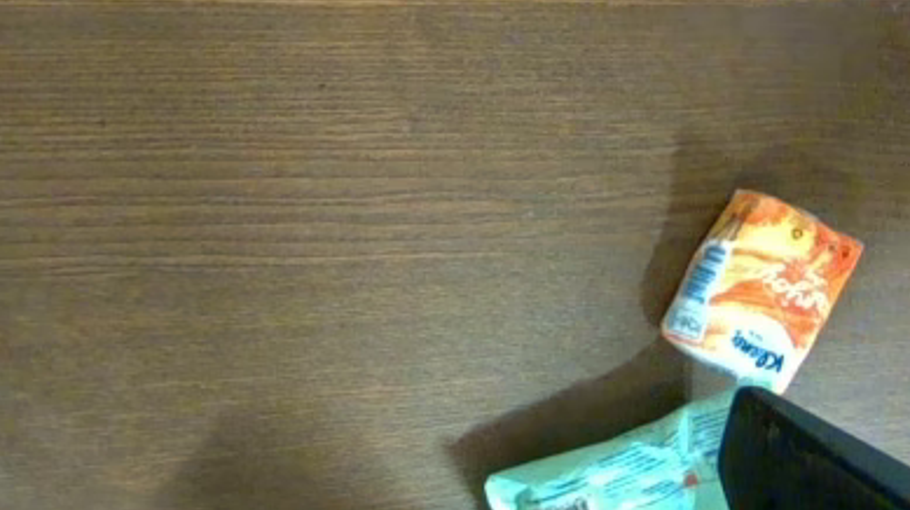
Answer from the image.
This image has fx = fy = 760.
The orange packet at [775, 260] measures 6 cm across.
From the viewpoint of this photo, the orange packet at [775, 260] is 32 cm away.
